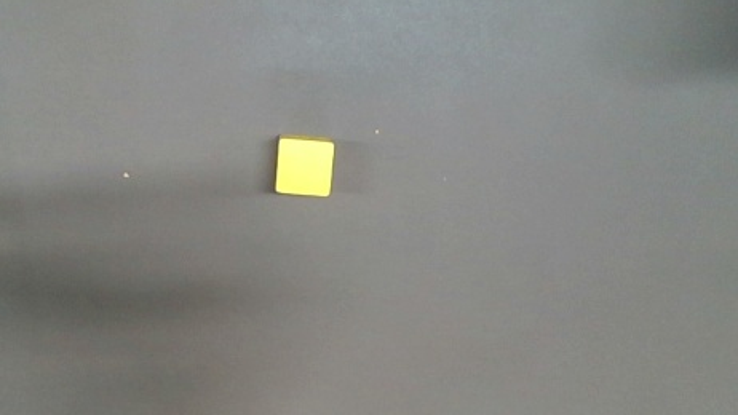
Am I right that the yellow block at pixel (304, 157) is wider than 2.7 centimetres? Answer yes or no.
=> yes
